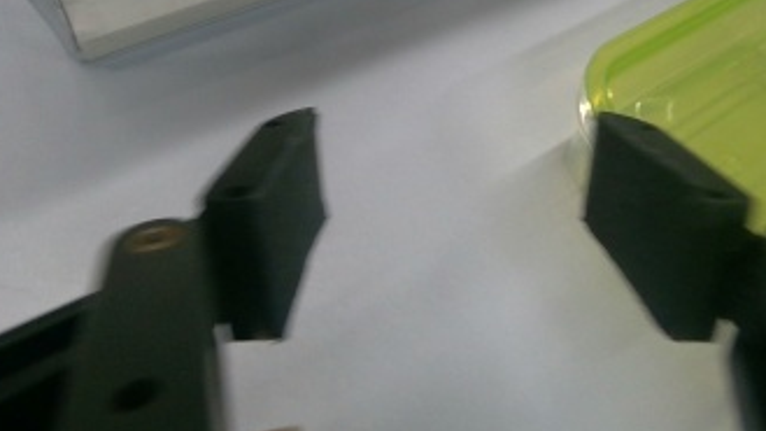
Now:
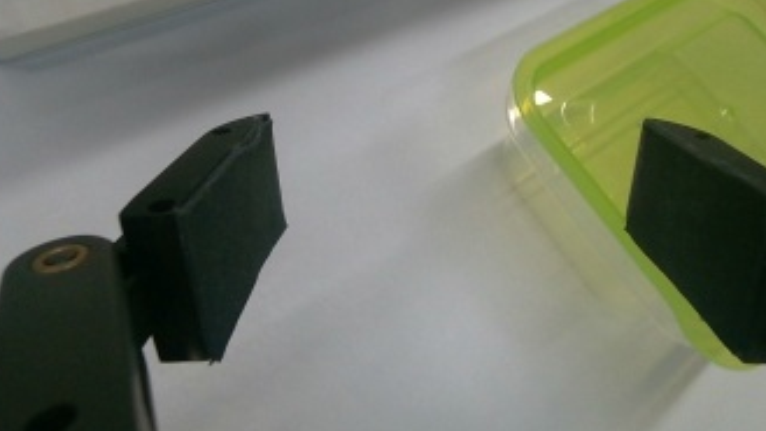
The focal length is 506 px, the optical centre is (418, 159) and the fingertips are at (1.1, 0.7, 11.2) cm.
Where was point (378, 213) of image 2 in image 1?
[440, 211]
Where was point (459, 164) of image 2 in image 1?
[524, 162]
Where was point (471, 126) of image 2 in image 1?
[536, 124]
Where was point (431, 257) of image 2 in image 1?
[493, 257]
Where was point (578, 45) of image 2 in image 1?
[657, 38]
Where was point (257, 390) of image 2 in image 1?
[322, 385]
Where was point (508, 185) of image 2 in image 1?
[575, 184]
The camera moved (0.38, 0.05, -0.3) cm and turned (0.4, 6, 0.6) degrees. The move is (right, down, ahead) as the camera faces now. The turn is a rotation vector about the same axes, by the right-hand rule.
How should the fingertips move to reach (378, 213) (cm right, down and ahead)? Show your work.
Match in image 1: (440, 211)
Lens distortion: small, but there's too little parallax to triangulate reliably
Depth by eye: about 18.1 cm
Right of the camera = (x - centre x) * depth / focal length = (378 - 418) * 18.1 / 506 = -1.4 cm
Down from the camera = (y - centre y) * depth / focal length = (213 - 159) * 18.1 / 506 = 1.9 cm
Offset = (right, down, depth) - fingertips = (-1.4, 1.9, 18.1) - (1.1, 0.7, 11.2) = (-2.5, 1.2, 6.9) cm
If I closed now, would that point be between the fingertips? no
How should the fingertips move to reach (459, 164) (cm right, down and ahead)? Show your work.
Match in image 1: (524, 162)
Lens distortion: small
Without the rotation = (524, 162) rotated by (-0.4, -6, -0.6) degrees = (470, 165)
Parallax in x = 470 - 459 = 11 px
Pixels from centre = 470 - 418 = 52 px
Depth = (focal length * move right - pixels from centre * move ahead) / parallax = (506 * 0.38 - 52 * (-0.3)) / 11 = (192.28 - (-15.6)) / 11 = 207.88 / 11 = 18.9 cm
Right of the camera = (x - centre x) * depth / focal length = (459 - 418) * 18.9 / 506 = 1.5 cm
Down from the camera = (y - centre y) * depth / focal length = (164 - 159) * 18.9 / 506 = 0.2 cm
Offset = (right, down, depth) - fingertips = (1.5, 0.2, 18.9) - (1.1, 0.7, 11.2) = (0.4, -0.5, 7.7) cm
If I closed now, would that point be between the fingertips? no
